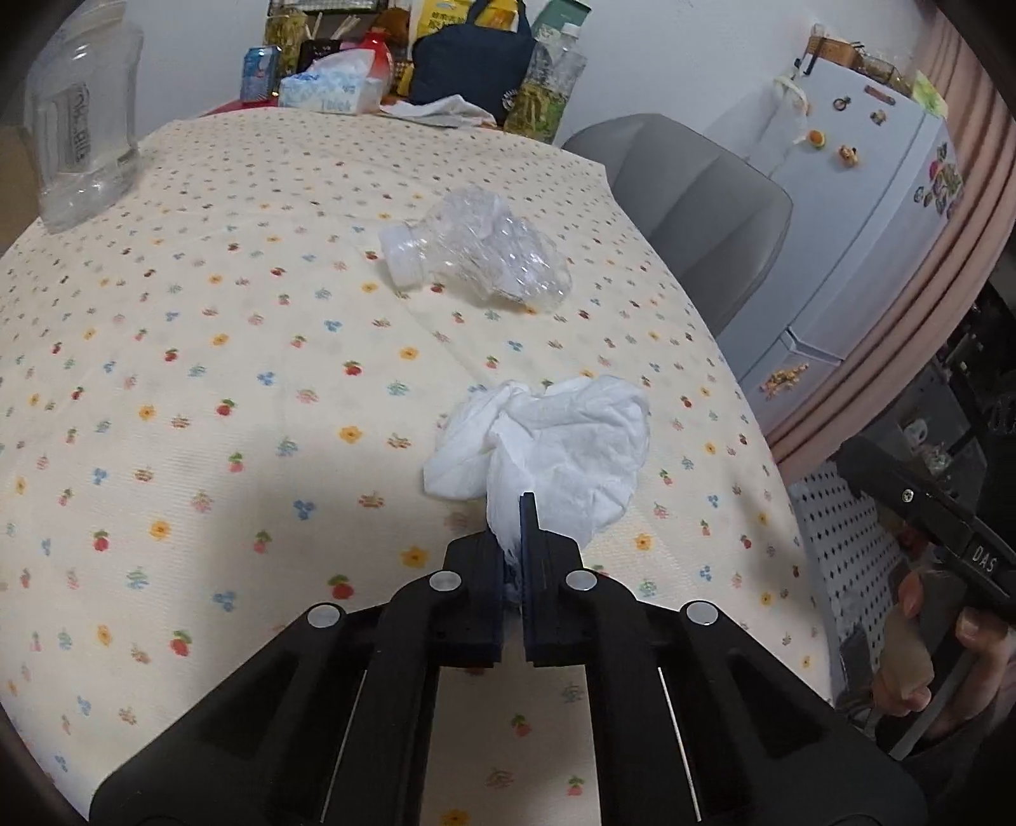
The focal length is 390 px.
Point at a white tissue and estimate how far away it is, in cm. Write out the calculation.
Pixel: (573, 445)
Endpoints: (423, 477), (641, 465)
Size in the image = √((641 − 423)² + (477 − 465)²) = 218 px
Physical size ≈ 7.9 cm
Distance from the camera = focal length × physical size ÷ size in the image = 390 × 7.9 ÷ 218 = 14.1 cm
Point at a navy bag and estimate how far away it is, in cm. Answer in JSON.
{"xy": [495, 73], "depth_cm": 47.7}
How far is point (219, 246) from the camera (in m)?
0.170
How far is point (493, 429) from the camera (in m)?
0.135
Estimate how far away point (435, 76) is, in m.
0.472
